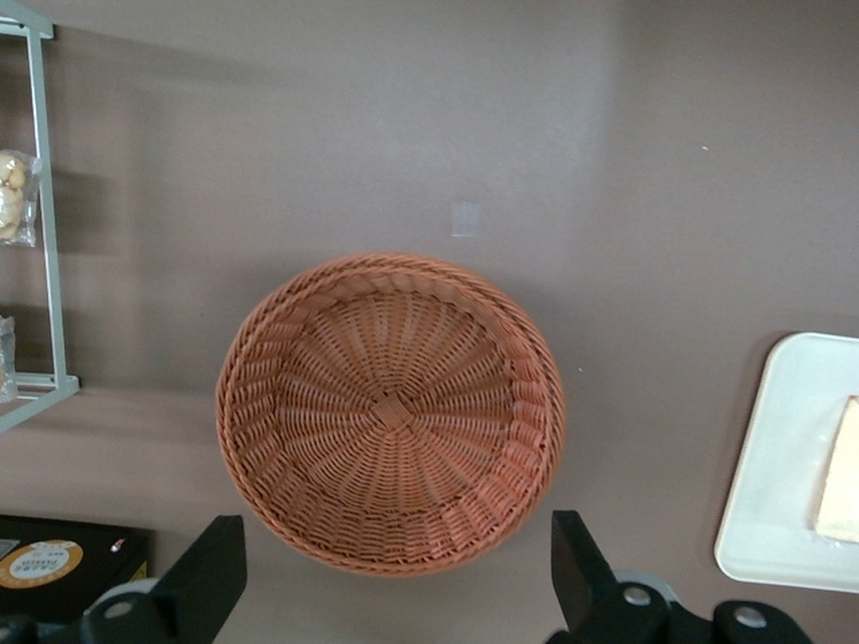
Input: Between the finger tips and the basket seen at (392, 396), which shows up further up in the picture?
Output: the basket seen at (392, 396)
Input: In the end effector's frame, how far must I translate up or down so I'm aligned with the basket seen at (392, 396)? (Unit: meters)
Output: 0.062 down
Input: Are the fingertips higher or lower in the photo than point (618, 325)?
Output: lower
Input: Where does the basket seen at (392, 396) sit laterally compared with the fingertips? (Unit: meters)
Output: 0.024 to the left
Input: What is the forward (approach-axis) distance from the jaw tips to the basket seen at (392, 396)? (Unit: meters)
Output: 0.313
